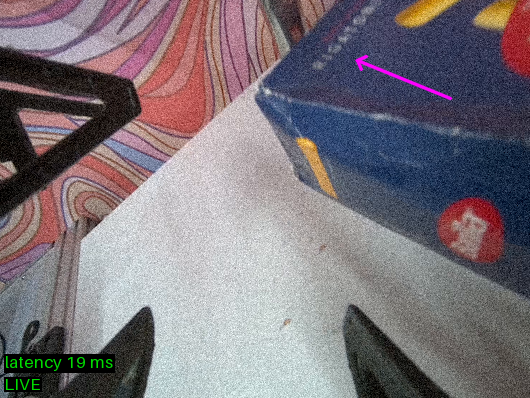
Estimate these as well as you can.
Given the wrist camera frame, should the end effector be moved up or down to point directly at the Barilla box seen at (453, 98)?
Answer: up
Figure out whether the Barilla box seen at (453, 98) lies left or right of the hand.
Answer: right
